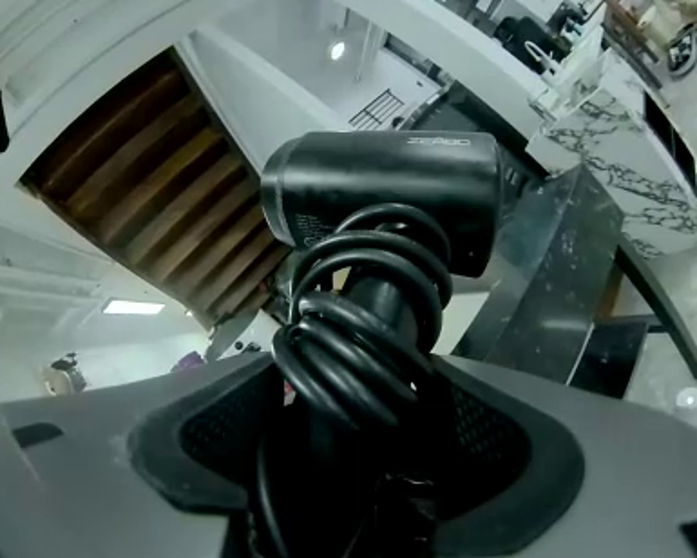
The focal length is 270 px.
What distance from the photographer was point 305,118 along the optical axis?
115.9 cm

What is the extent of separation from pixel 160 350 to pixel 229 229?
2498 millimetres

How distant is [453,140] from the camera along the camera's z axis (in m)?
0.110

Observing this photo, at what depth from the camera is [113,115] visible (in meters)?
1.159

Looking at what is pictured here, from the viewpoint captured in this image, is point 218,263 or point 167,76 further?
point 218,263

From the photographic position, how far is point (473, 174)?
10.6 centimetres

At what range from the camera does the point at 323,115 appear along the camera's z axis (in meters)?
1.105

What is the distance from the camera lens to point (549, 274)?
367 millimetres

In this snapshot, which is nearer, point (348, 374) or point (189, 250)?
point (348, 374)

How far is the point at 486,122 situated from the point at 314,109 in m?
1.042

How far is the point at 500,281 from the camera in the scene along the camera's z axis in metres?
0.447

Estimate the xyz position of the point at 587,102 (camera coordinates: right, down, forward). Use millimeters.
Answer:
(850, -570, 634)

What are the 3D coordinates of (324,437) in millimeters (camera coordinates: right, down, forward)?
(-8, 55, 92)

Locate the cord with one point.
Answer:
(359, 348)

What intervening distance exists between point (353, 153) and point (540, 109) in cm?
142.3

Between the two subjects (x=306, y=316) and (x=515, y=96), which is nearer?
(x=306, y=316)

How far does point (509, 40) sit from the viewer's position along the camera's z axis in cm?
165.7

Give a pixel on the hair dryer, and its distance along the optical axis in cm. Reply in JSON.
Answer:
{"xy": [381, 194], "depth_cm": 11.5}

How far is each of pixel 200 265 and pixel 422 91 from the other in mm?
6947
